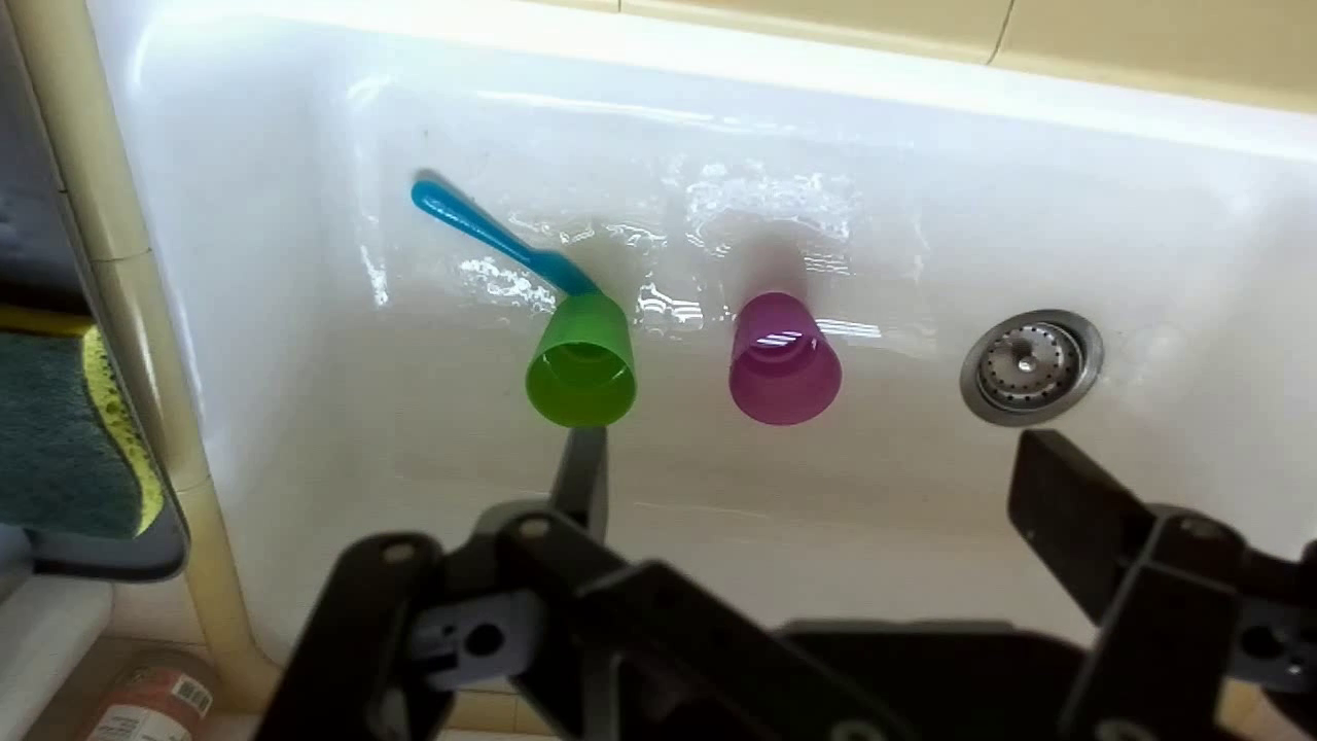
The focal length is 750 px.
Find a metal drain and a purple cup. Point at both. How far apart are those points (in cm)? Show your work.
Metal drain: at (1031, 366), depth ≈ 60.3 cm
Purple cup: at (784, 379), depth ≈ 51.7 cm
Offset in the image plane ≈ 21.1 cm
Depth offset = 60.3 - 51.7 = 8.6 cm
Straight-line distance = √(offset in the image plane² + depth offset²) = √(21.1² + 8.6²) = 22.8 cm
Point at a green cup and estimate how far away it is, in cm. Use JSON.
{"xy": [578, 374], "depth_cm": 57.5}
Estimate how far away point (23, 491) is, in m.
0.363
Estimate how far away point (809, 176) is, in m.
0.527
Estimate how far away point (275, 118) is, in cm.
46.3
